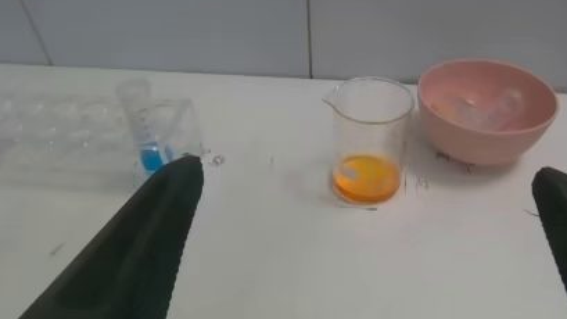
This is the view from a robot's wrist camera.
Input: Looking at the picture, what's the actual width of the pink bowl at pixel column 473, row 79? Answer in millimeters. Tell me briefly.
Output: Measured across, the pink bowl at pixel column 473, row 79 comes to 144mm.
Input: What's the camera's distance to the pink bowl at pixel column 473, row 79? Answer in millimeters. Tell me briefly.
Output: The pink bowl at pixel column 473, row 79 appears at a camera distance of 548mm.
